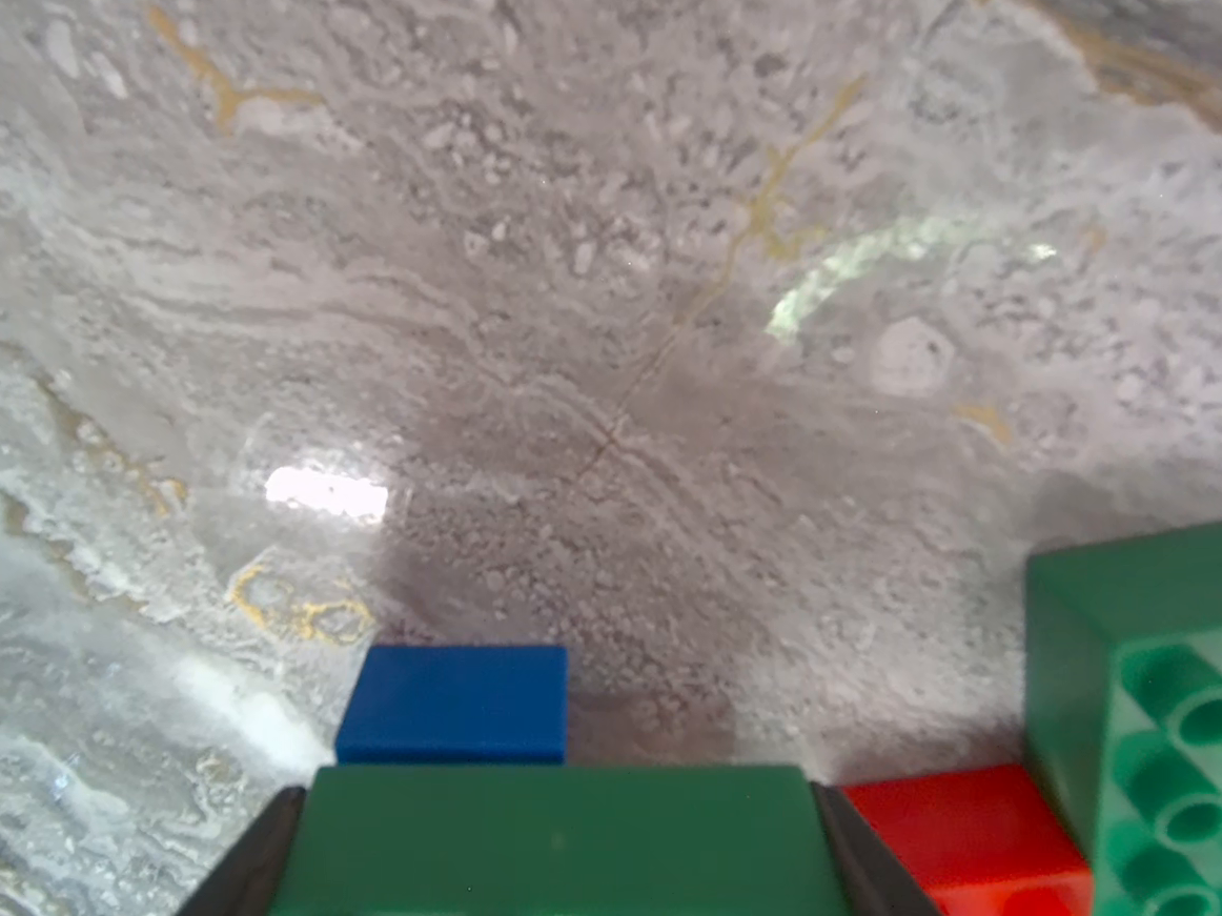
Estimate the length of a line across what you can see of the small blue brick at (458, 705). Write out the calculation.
Actual span ≈ 3.1 cm
Opposite edges: (348, 704), (566, 706)
Span in pixels = √((566 - 348)² + (706 - 704)²) = 218 px
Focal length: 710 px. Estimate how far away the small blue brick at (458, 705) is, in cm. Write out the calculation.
Depth = focal length · actual span / span in pixels = 710 · 3.1 / 218 = 10.1 cm
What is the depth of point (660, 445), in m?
0.099
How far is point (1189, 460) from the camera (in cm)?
9.7
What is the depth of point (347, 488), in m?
0.103
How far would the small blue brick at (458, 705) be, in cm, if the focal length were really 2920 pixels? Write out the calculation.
Depth = focal length · actual span / span in pixels = 2920 · 3.1 / 218 = 41.5 cm
